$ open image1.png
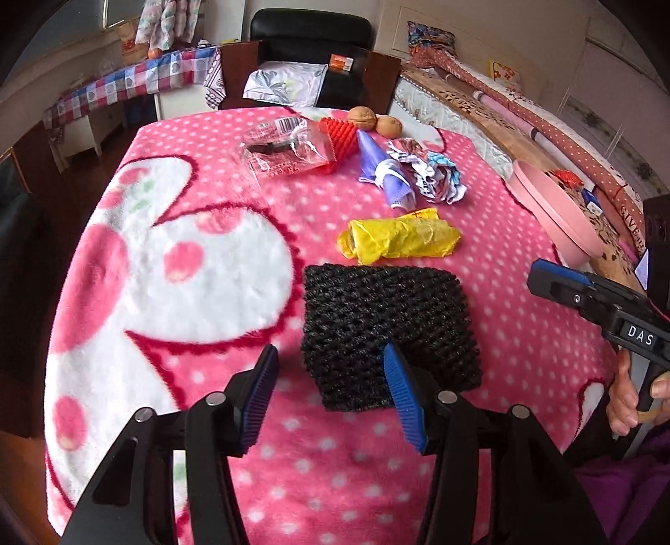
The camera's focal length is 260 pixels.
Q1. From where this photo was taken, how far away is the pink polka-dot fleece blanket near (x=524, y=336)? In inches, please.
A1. 6in

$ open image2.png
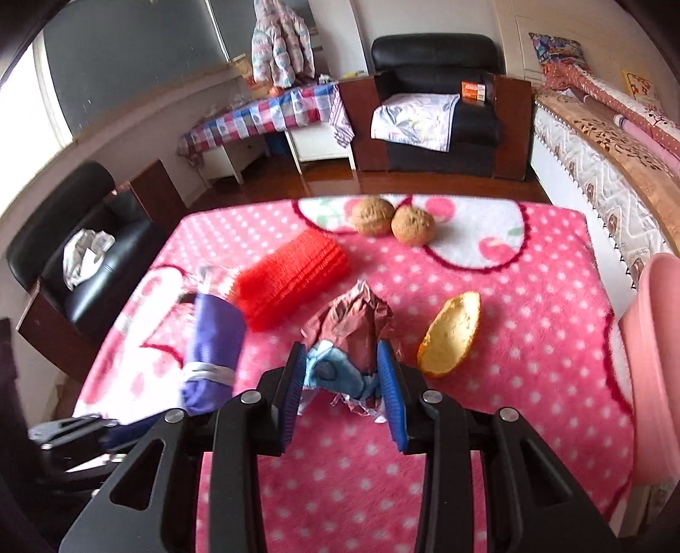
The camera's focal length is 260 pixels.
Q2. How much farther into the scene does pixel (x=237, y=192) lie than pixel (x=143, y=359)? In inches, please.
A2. 57in

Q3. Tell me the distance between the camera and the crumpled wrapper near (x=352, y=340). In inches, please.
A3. 5in

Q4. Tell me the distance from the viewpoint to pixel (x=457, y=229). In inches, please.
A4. 8in

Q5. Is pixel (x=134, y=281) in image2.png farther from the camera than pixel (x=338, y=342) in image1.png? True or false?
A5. true

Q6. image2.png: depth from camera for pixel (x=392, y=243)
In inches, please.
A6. 9in

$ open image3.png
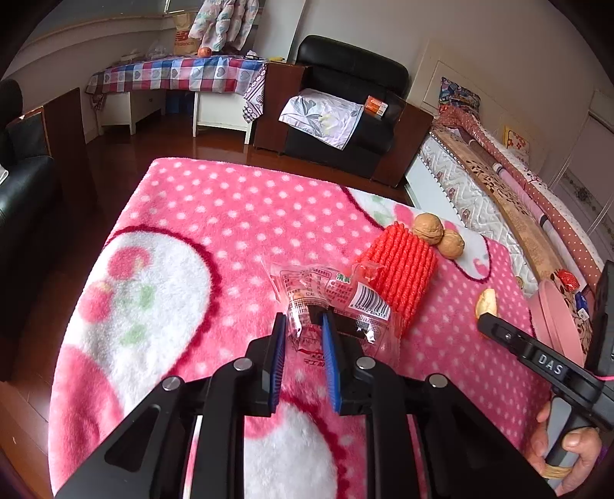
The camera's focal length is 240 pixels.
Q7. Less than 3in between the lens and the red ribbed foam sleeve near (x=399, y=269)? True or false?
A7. false

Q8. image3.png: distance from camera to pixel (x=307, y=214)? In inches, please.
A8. 8in

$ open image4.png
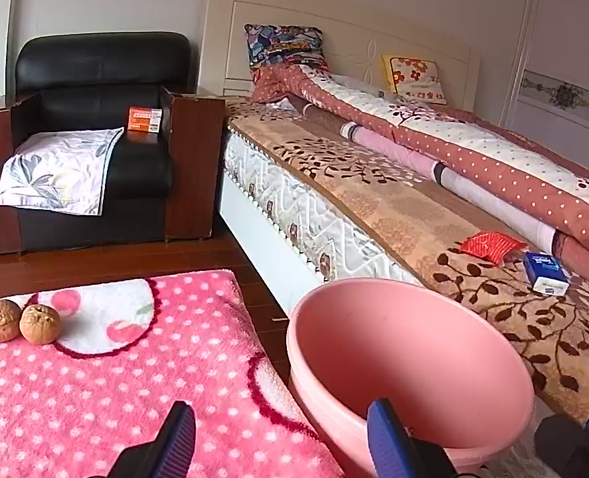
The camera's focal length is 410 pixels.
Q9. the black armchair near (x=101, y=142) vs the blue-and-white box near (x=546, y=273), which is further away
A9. the black armchair

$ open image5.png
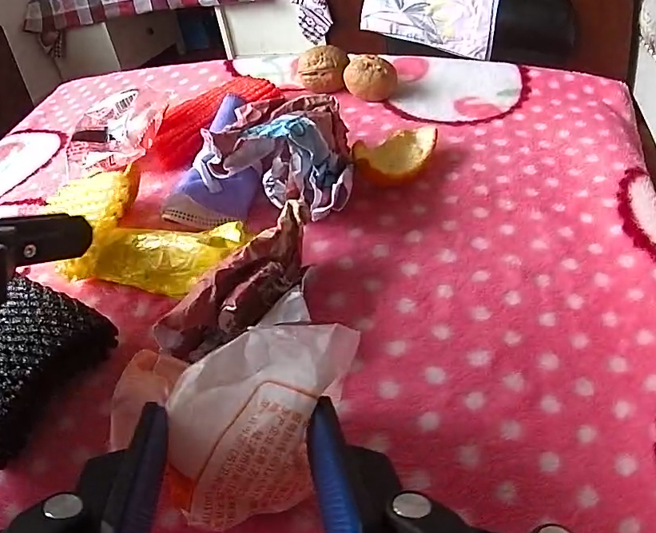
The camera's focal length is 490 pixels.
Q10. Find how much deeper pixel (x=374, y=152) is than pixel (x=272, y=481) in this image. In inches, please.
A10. 6in

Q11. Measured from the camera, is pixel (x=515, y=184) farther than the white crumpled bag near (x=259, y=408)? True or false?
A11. true

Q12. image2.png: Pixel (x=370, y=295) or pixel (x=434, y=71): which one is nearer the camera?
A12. pixel (x=370, y=295)

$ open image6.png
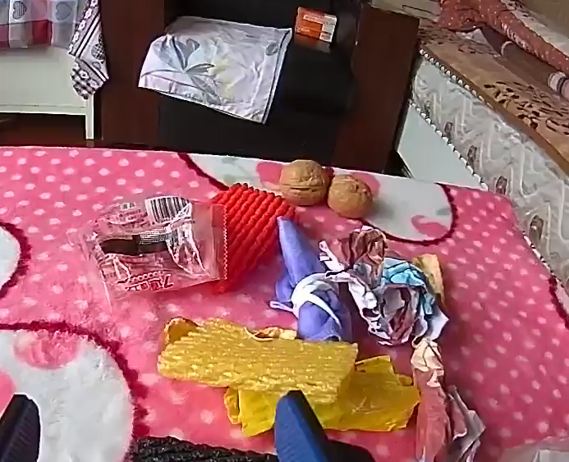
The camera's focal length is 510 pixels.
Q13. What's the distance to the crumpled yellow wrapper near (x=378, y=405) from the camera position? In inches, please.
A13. 9in

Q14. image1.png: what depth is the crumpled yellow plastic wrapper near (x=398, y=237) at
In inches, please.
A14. 7in

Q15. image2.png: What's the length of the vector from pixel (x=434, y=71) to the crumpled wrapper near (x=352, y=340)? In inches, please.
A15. 66in

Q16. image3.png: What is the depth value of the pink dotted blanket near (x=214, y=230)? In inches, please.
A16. 7in

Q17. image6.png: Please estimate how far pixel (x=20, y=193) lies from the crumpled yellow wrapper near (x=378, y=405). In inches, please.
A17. 11in

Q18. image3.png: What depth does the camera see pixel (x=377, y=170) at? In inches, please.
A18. 50in

